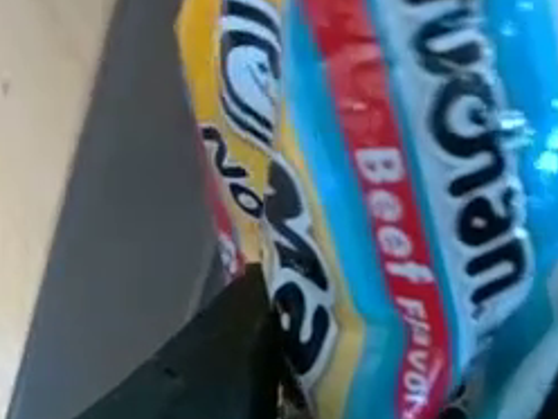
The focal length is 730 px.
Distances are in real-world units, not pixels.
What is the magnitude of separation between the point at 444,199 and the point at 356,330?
1.5cm

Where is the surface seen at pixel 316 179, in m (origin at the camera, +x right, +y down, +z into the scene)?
(0.004, -0.003, 0.070)

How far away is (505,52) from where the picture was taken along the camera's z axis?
6.4 cm

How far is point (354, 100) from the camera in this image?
67 millimetres

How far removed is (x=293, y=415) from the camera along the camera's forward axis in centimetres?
8.1

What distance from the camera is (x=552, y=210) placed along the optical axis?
0.216ft

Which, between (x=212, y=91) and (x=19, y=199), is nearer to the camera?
(x=212, y=91)

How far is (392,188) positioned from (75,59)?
0.500ft

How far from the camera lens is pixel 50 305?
21.2 centimetres

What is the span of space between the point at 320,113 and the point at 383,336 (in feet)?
0.07

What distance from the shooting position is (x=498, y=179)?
0.216ft

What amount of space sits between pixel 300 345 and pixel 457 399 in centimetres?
1.6

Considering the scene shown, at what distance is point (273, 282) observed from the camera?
0.255 feet

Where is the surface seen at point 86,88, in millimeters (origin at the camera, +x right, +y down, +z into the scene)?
(-53, -33, 200)

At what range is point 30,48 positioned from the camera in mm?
202

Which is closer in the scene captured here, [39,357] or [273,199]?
[273,199]

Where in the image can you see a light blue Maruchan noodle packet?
(394,111)
